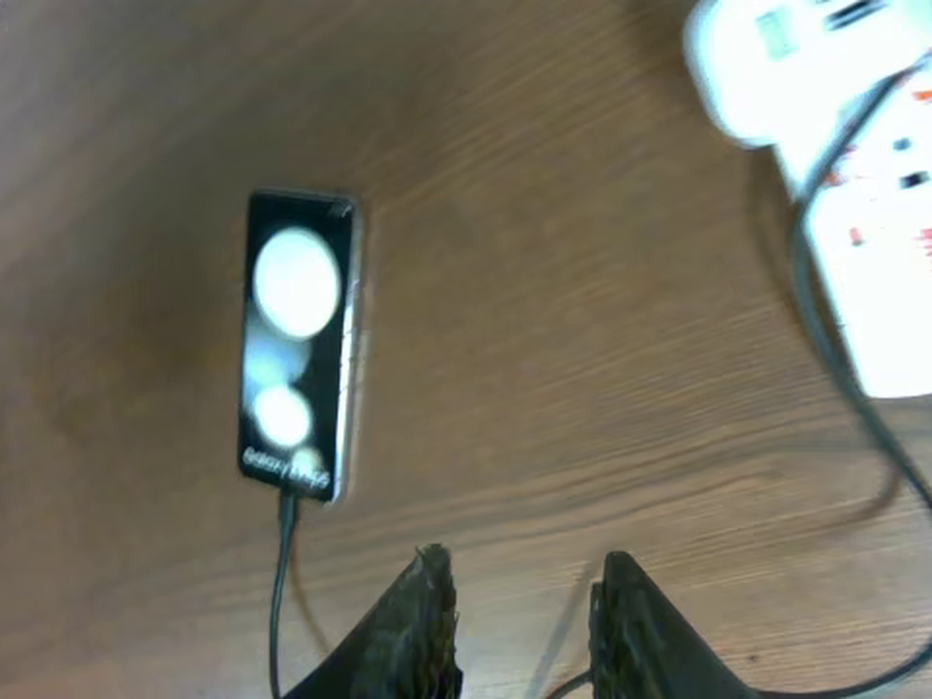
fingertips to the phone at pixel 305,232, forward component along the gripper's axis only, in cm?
24.9 cm ahead.
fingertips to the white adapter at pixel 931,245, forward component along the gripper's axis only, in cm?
13.8 cm ahead.
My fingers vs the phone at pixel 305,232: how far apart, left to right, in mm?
Maybe 118 mm left.
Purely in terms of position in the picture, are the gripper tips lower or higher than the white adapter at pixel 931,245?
The gripper tips are lower in the picture.
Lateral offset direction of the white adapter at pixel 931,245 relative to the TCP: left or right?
The answer is right.
